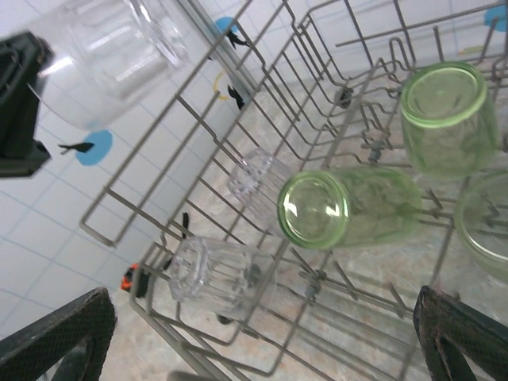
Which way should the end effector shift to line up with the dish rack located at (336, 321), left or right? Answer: right
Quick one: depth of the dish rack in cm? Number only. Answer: 33.1
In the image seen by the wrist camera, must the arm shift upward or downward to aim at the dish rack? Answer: down
